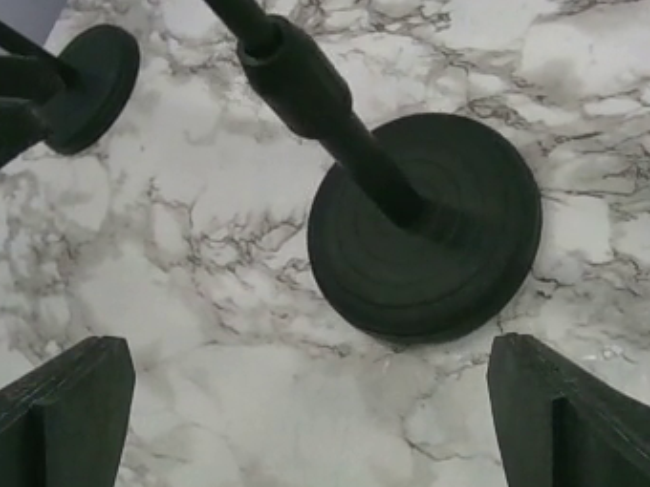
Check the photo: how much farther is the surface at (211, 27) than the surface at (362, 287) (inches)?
7.2 inches
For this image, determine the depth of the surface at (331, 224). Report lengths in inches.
14.6 inches
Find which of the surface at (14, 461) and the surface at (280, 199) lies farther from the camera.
the surface at (280, 199)
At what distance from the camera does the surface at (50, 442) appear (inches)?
4.2 inches
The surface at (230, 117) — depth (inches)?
18.9 inches
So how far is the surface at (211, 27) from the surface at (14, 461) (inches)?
18.5 inches
